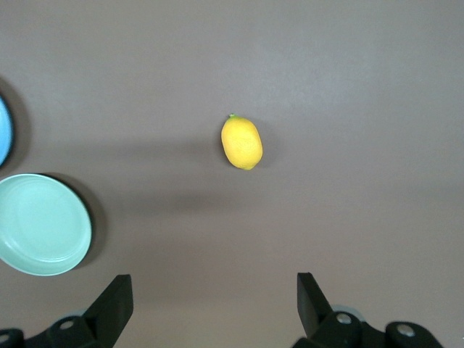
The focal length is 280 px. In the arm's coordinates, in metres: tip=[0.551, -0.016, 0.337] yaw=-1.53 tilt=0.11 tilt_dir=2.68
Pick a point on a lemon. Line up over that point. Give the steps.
Lemon: pixel (241, 138)
Where the gripper would land: (235, 169)
Offset right in the image ≈ 0.010 m
Offset up in the image ≈ 0.058 m
Image right, in the arm's axes = (cos(yaw), sin(yaw)) = (cos(-1.53), sin(-1.53)) = (0.041, -0.999)
Image up, in the arm's axes = (-sin(yaw), cos(yaw)) = (0.999, 0.041)
Move = offset right × image right + offset up × image up = 0.010 × (0.041, -0.999) + 0.058 × (0.999, 0.041) = (0.058, -0.008) m
New position = tip + move = (0.551, -0.016) + (0.058, -0.008) = (0.609, -0.024) m
Distance to move = √(0.058² + (-0.008)²) = 0.059 m
Lined up before moving (within 0.02 m)? 0.059 ≥ 0.02, so no
